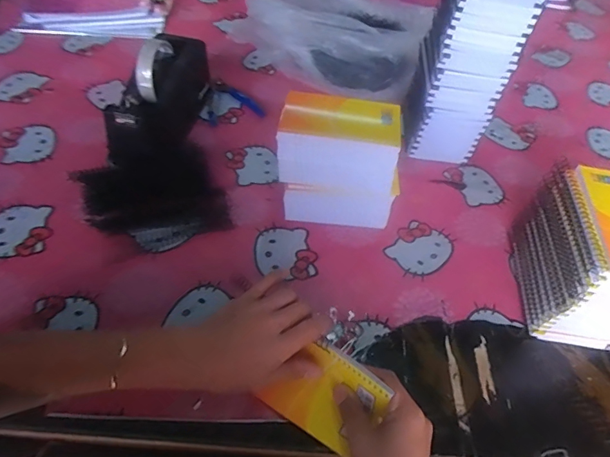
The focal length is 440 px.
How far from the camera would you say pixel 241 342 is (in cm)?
40.5

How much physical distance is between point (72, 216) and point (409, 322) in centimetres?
43.0

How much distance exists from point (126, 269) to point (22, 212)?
0.556 feet

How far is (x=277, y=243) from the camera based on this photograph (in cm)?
54.8

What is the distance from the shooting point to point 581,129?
742mm

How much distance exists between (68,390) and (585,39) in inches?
45.81

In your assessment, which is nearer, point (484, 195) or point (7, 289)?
point (7, 289)

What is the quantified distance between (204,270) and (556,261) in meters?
0.386

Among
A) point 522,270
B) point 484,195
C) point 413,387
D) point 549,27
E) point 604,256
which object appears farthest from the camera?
point 549,27

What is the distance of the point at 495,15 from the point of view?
0.485m

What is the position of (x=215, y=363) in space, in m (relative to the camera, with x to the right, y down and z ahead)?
(-0.081, 0.123, 0.400)

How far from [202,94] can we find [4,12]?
54.6cm

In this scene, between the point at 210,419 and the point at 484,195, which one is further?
the point at 484,195

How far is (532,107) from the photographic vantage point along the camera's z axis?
2.527ft

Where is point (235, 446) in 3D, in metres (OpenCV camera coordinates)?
(-0.066, 0.208, 0.421)

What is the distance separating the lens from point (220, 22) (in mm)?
868

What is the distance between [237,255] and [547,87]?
0.680 m

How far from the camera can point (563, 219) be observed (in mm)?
450

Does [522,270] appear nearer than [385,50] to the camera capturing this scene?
Yes

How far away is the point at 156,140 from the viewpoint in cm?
58.9

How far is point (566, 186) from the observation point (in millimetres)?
457

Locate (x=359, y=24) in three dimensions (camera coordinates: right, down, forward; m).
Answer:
(0.088, -0.324, 0.691)

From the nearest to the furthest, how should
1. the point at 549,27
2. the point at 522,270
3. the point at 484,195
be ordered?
the point at 522,270, the point at 484,195, the point at 549,27
